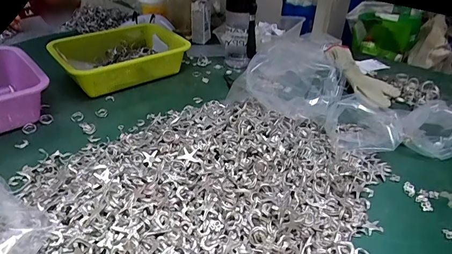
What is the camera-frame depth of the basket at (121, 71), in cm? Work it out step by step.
Opposite edges: (63, 68), (190, 43)
Real span parallel to the image plane ~ 29.4 cm
Span in pixels = sqrt((190 - 63)**2 + (68 - 43)**2) = 129 px
Focal length ~ 340 px
Distance from the camera = focal length * real span / span in pixels = 340 * 29.4 / 129 = 77.5 cm
